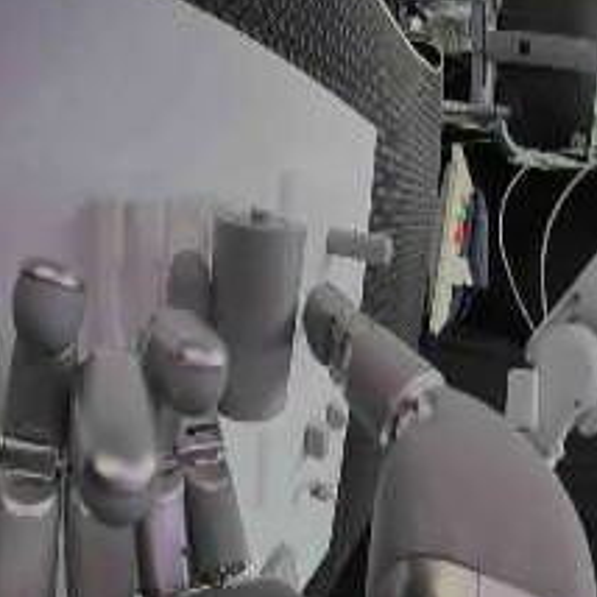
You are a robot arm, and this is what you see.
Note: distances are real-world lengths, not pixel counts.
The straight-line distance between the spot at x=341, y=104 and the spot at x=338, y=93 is 7 mm.
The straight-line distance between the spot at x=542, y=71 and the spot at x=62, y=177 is 1328 mm.
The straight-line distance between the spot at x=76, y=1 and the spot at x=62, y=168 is 45 mm.
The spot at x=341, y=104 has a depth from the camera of 269 mm.
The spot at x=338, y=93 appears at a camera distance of 268 mm.
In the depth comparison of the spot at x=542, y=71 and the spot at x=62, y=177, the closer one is the spot at x=62, y=177.
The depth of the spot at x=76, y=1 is 94 mm.
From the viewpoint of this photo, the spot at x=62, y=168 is 100 mm away.
